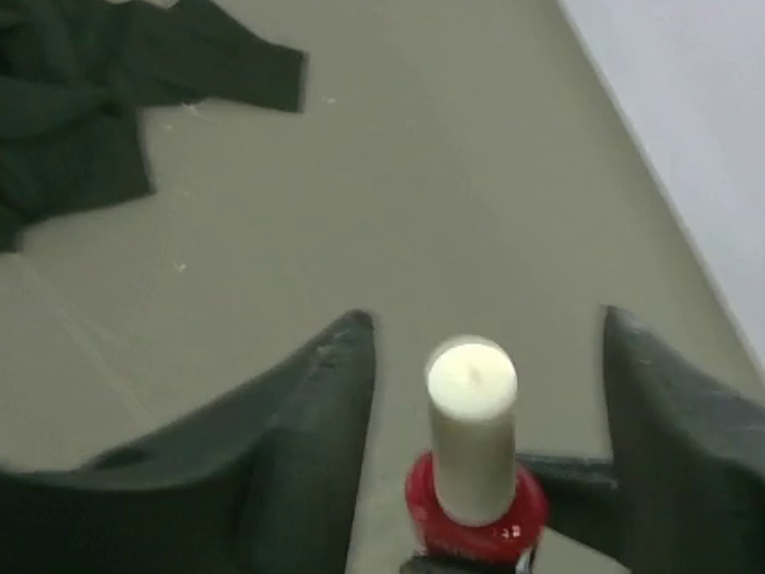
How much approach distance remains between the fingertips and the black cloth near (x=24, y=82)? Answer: 9.8 inches.
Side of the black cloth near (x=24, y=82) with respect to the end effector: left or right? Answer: Left.
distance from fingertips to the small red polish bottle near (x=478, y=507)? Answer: 1.4 inches.
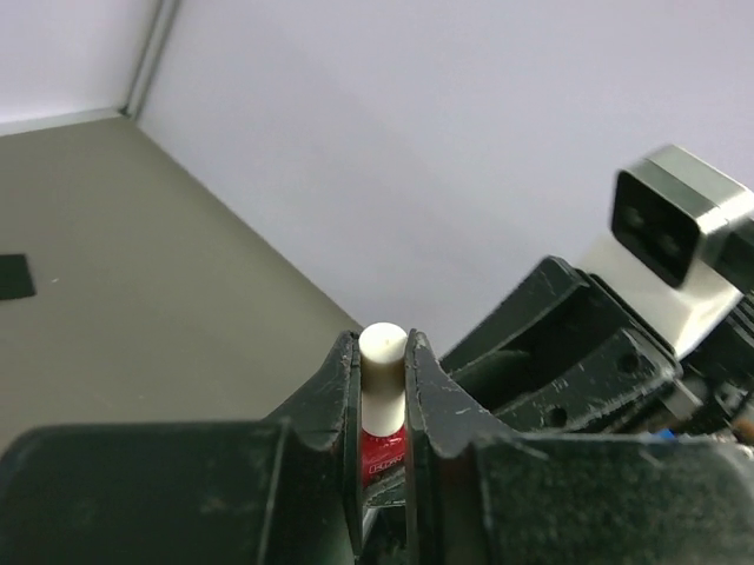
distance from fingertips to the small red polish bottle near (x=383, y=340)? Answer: 0.8 inches.
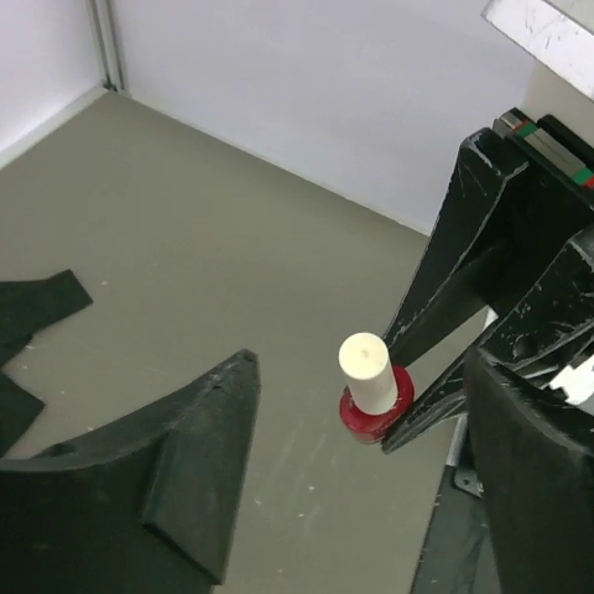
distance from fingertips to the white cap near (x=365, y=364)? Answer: 0.4 inches.
